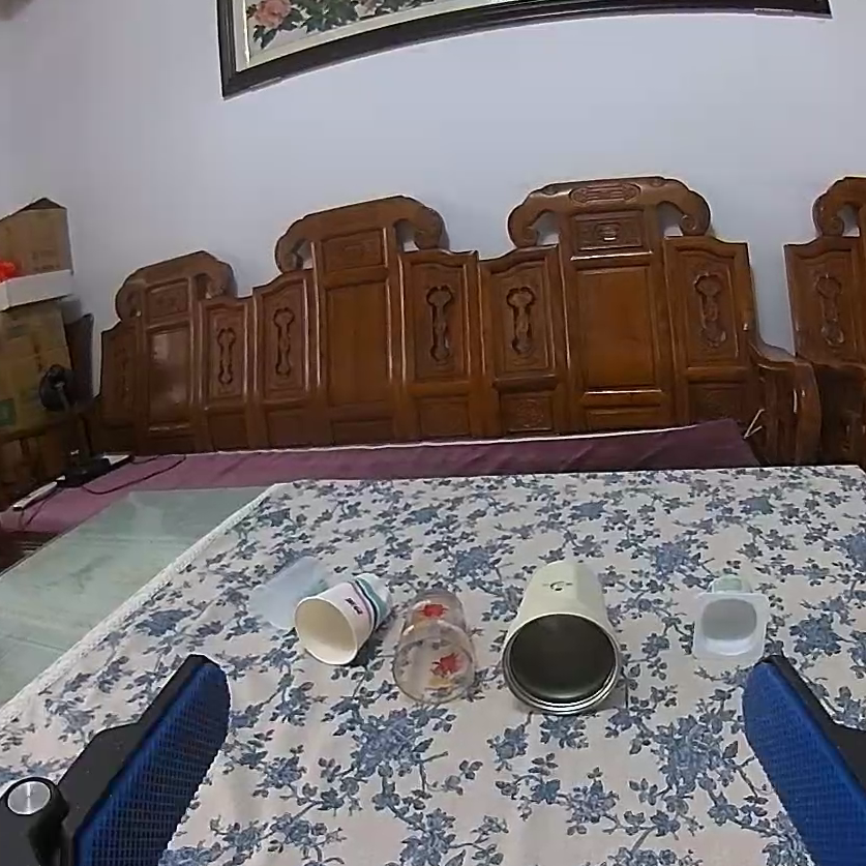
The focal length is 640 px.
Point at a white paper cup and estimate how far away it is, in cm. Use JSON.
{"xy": [336, 622], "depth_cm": 56.5}
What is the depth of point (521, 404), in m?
1.634
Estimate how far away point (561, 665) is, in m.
0.499
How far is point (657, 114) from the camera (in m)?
1.430
